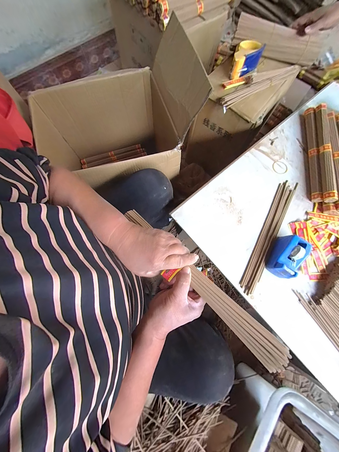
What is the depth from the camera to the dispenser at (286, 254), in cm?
38.1
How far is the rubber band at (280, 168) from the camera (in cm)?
47.4
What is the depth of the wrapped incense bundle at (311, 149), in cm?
47.4
